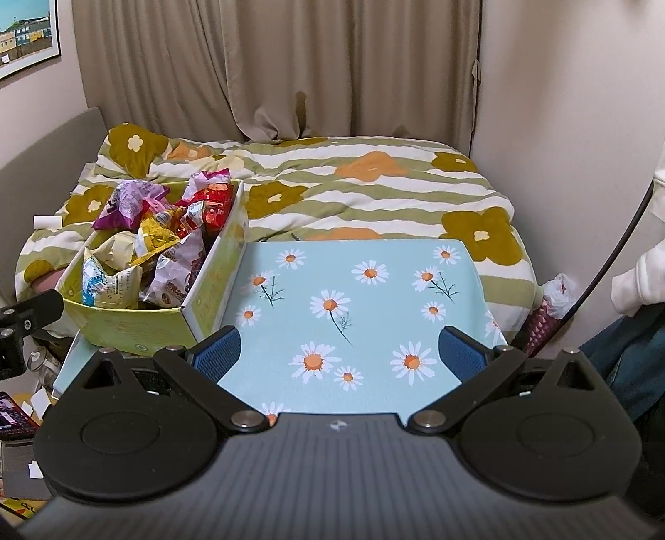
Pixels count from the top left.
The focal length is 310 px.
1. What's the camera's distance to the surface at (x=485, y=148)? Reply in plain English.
136.1 cm.
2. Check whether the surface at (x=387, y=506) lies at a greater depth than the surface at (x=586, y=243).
No.
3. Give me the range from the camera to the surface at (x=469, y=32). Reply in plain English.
It's about 112.8 cm away.
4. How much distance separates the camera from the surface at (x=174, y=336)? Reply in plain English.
Maybe 33.8 cm.
